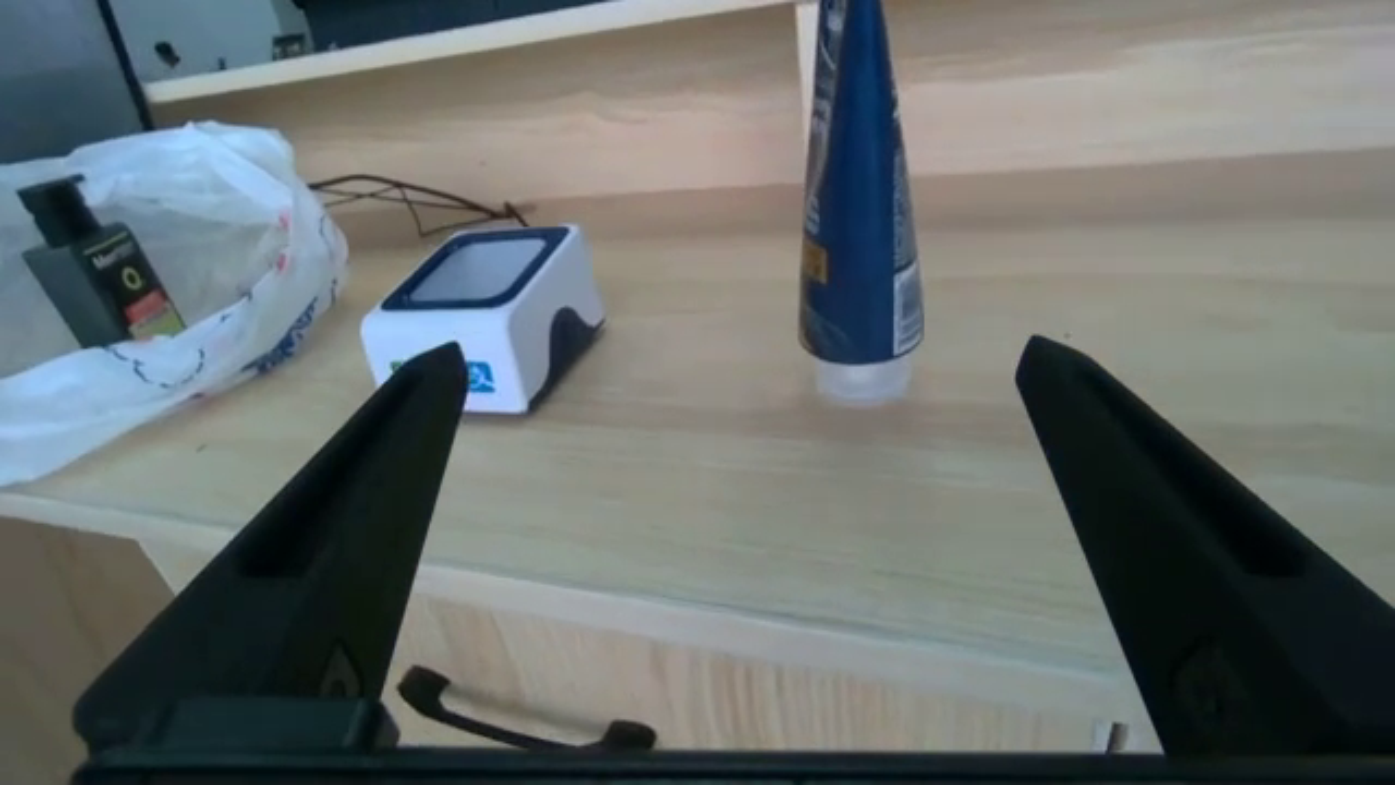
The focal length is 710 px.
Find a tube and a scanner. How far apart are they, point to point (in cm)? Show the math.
Tube: pixel (859, 197), depth ≈ 27.5 cm
Scanner: pixel (484, 317), depth ≈ 35.5 cm
Gap in the image plane ≈ 17.3 cm
Depth gap = 35.5 - 27.5 = 8.0 cm
Straight-line distance = √(gap in the image plane² + depth gap²) = √(17.3² + 8.0²) = 19.1 cm
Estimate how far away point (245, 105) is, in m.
0.80
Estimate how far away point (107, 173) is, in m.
0.56
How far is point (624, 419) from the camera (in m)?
0.36
